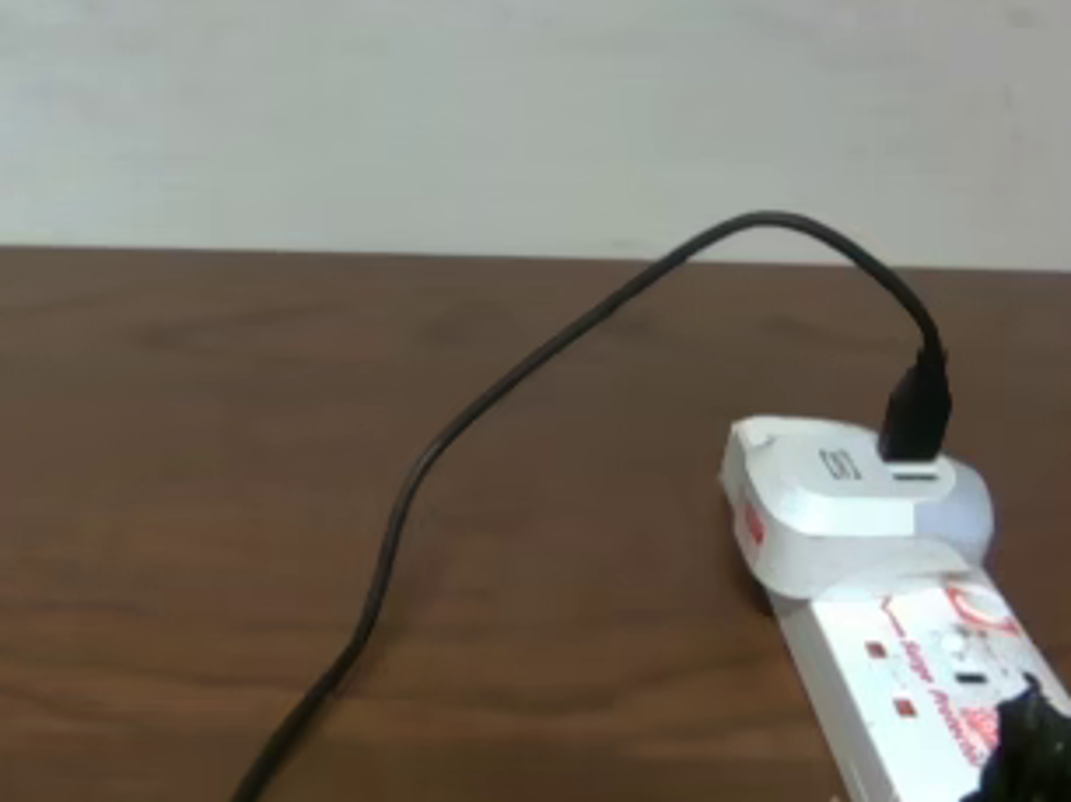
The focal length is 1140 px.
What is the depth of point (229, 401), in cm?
48.6
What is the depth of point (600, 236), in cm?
60.9
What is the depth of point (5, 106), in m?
0.586
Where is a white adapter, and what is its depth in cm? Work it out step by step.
Position in the image: (866, 534)
Edge pixels: (815, 713), (1021, 624)
Size in pixels = √((1021 − 815)² + (713 − 624)²) = 224 px
Physical size ≈ 6.7 cm
Depth = focal length × physical size ÷ size in pixels = 1140 × 6.7 ÷ 224 = 34.1 cm
